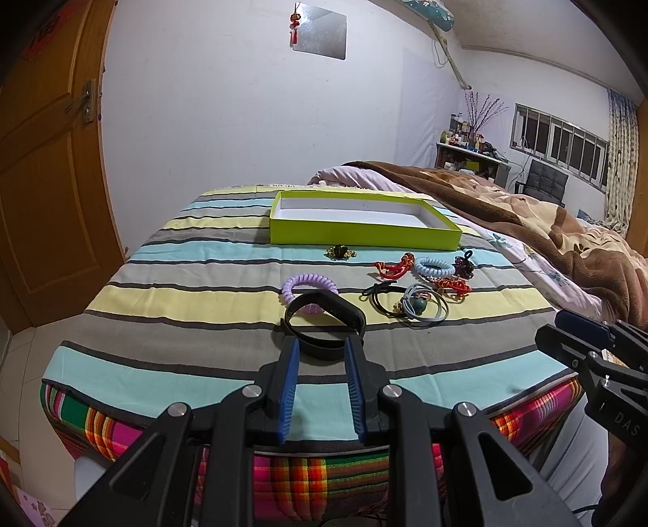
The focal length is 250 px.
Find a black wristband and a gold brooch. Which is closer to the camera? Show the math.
Black wristband: pixel (324, 324), depth ≈ 20.7 cm
Gold brooch: pixel (340, 252), depth ≈ 29.8 cm
Comparison: 20.7 < 29.8
Closer: black wristband
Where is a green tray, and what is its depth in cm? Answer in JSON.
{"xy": [365, 235], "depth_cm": 32.1}
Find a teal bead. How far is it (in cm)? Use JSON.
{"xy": [417, 306], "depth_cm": 22.1}
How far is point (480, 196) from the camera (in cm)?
82.2
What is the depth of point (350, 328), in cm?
20.3
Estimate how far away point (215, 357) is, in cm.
16.6
